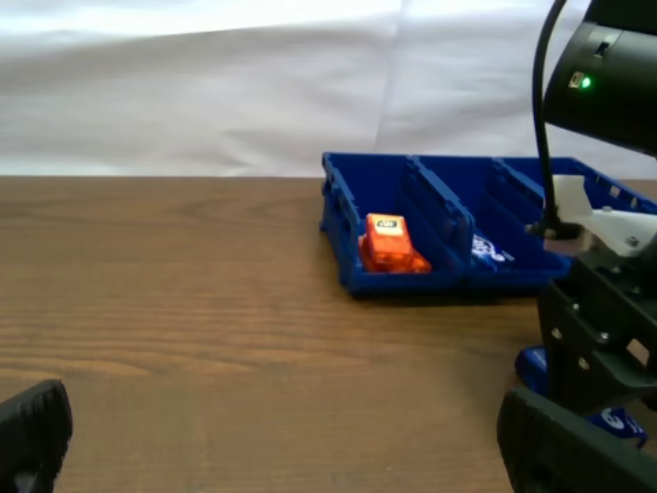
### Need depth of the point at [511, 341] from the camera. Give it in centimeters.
It's about 38.7 centimeters away.

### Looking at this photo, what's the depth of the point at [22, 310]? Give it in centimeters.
Its depth is about 33.5 centimeters.

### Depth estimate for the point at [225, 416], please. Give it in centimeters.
The depth is 28.2 centimeters.

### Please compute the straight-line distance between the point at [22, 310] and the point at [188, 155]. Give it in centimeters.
It comes to 29.5 centimeters.

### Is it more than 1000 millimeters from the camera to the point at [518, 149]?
No.

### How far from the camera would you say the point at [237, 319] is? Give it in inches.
Close to 14.3 inches.

